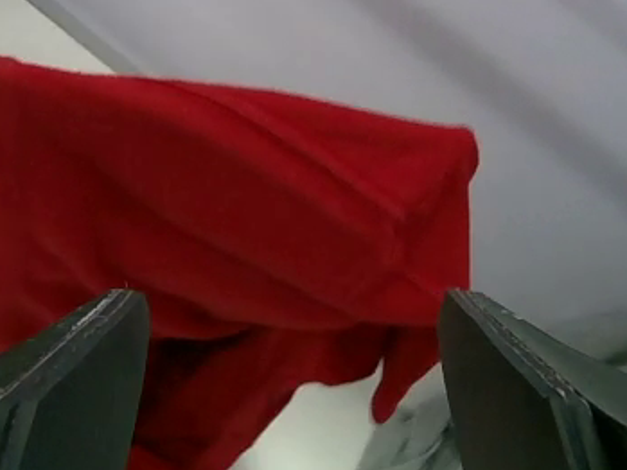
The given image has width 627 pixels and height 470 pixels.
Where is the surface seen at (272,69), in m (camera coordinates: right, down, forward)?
(-0.041, -0.163, 0.689)

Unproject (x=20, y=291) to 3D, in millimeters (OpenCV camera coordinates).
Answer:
(-104, 20, 250)

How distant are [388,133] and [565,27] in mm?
349

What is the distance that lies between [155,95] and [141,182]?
0.102 ft

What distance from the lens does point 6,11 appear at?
2.419ft

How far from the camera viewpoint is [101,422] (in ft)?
0.380

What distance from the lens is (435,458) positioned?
0.637 meters

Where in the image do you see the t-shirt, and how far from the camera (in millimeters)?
(191, 192), 223 millimeters

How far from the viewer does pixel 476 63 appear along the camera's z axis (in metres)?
0.575

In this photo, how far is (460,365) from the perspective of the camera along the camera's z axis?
0.131 metres

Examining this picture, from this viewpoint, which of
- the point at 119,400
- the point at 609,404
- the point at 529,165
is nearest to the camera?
the point at 609,404

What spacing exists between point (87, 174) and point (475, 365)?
0.483ft

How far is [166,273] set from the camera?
251 mm

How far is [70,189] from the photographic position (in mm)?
225

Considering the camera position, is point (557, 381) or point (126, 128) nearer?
point (557, 381)

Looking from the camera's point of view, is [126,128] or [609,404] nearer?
[609,404]

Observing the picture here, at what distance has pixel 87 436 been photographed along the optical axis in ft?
0.355

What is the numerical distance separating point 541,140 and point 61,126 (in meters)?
0.471
